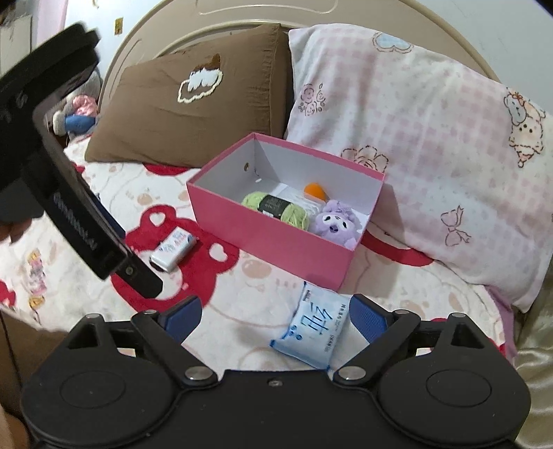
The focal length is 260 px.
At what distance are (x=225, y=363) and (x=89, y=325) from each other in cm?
27.0

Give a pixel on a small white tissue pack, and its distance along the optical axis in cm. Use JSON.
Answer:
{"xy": [173, 251], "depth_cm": 41.1}

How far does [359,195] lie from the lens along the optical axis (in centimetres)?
48.8

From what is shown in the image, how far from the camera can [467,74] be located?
311 mm

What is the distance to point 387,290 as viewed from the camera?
1.268 feet

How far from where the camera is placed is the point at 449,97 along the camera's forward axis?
1.105 feet

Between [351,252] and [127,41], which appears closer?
[351,252]

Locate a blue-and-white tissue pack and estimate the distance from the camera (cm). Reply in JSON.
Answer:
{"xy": [311, 329], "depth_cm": 32.1}

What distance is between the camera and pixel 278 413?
4.4 cm

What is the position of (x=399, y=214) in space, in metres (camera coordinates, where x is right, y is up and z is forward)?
(0.232, 0.021, 0.452)

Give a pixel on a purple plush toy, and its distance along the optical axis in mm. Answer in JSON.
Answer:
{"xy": [334, 223], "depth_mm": 441}

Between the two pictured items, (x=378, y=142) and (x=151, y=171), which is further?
(x=151, y=171)

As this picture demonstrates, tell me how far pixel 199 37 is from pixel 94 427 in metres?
0.820

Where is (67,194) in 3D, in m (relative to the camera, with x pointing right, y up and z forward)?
(-0.095, 0.015, 0.090)

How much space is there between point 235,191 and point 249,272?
0.206 metres

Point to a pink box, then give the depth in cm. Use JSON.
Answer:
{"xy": [276, 239], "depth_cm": 37.2}

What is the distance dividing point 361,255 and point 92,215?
419mm

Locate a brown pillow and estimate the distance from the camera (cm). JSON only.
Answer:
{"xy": [192, 113], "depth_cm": 55.7}

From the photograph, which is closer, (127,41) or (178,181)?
(178,181)

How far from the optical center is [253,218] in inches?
14.48

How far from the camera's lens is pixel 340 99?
0.442m

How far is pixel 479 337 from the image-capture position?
6.3cm

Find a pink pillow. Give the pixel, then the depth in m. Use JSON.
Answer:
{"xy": [416, 138], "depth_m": 0.398}
